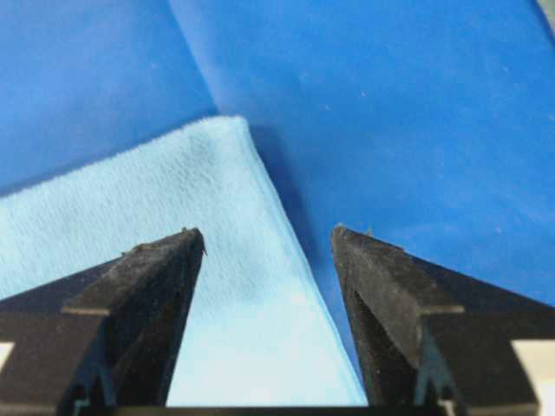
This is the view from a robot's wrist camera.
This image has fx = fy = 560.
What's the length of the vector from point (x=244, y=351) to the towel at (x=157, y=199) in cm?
6.9 centimeters.
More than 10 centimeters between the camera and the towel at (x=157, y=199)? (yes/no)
Yes.
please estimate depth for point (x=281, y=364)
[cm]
21.7 centimeters.
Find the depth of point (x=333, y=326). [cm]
22.1 centimeters.
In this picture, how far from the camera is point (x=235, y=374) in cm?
21.5 centimeters.
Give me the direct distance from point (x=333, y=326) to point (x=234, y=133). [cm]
8.6 centimeters.
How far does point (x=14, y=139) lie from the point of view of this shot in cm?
22.6 centimeters.
